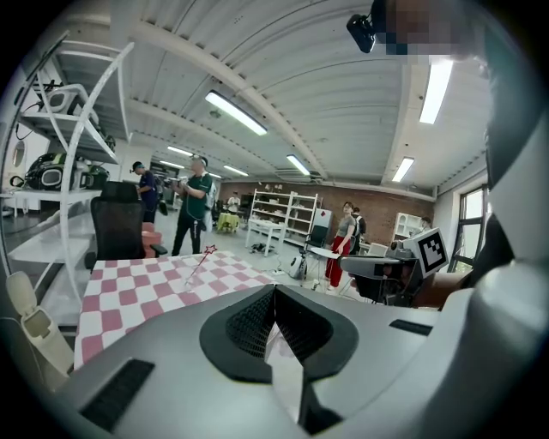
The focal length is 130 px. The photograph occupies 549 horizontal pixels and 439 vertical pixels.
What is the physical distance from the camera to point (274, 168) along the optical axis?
188.47 inches

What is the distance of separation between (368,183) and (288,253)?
357.3cm

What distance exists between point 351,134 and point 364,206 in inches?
103.85

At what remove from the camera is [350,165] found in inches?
125.63

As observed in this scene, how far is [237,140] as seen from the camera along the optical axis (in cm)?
325.7

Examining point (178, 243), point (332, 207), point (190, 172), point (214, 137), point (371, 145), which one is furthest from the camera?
point (190, 172)

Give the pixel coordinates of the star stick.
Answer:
[199, 263]

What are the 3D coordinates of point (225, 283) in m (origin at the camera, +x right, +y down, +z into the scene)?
(-0.224, 0.291, 0.547)

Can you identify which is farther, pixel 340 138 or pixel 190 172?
pixel 190 172

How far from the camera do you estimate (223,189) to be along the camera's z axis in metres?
5.790

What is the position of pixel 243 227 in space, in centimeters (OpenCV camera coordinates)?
(-133.2, 30.5, 557.2)

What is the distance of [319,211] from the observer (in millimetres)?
4150

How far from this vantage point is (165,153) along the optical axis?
4.171 meters

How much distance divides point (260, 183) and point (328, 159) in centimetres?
304.2

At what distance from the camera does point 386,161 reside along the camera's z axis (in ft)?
7.806

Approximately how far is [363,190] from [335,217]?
1.324 meters

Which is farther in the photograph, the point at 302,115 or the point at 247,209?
the point at 247,209

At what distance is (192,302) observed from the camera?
37.6 cm
